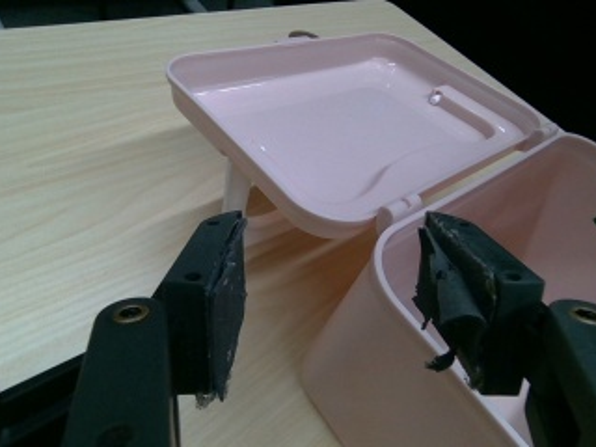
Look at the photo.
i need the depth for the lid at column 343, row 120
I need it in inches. 10.7
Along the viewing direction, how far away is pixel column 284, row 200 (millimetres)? 177
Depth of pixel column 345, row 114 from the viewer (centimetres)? 27.8
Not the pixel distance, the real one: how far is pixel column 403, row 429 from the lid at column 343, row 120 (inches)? 7.4
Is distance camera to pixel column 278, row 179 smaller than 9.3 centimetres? Nope.
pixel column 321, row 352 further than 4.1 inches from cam Yep.
